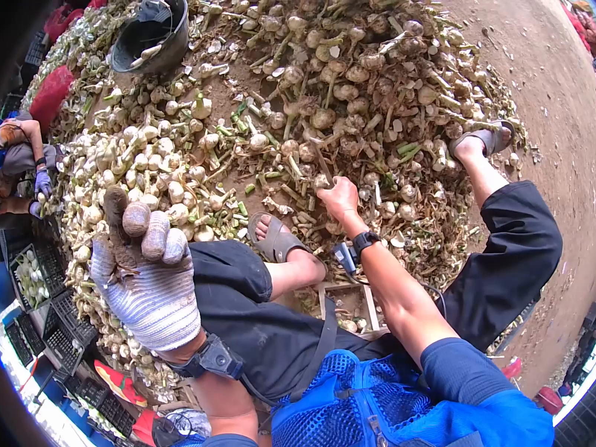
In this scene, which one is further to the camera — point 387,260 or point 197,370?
point 387,260

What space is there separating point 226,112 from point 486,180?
29.03 inches

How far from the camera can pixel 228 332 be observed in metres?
0.256

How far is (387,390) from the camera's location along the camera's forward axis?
22.4 centimetres

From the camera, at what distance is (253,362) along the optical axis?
274 mm

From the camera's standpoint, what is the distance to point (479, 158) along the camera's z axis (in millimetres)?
470

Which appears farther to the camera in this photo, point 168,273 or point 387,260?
point 387,260

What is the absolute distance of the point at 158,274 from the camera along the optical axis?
0.177 metres

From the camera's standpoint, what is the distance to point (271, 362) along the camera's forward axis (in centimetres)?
29.3

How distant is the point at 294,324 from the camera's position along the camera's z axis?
0.344 meters

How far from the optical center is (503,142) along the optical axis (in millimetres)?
472

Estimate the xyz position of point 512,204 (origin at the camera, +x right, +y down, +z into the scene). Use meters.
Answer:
(0.406, -0.037, 0.290)

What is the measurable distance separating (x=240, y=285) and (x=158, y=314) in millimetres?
142

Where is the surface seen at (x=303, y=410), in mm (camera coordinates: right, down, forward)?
(-2, 251, 231)

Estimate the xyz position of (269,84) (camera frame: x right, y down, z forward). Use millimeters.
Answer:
(-96, -414, 592)

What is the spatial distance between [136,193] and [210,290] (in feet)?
1.517

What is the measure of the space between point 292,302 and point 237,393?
0.486 metres

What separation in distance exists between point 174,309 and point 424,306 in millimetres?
326

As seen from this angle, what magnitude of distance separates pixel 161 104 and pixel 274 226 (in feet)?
1.835

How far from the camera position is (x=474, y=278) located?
0.958 feet
